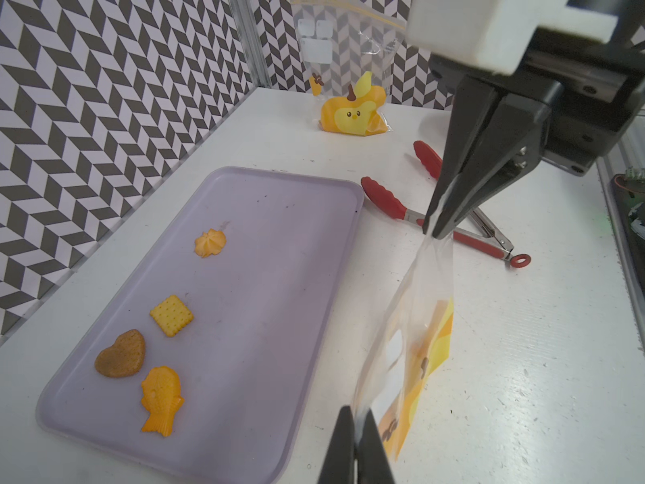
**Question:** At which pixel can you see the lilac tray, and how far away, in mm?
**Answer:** x=290, y=260, 367 millimeters

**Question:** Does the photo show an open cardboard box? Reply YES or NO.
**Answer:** NO

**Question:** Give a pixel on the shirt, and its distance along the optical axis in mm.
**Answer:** shirt not found

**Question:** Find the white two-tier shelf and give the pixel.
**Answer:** not visible

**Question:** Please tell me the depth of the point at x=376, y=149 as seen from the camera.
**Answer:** approx. 491 millimeters

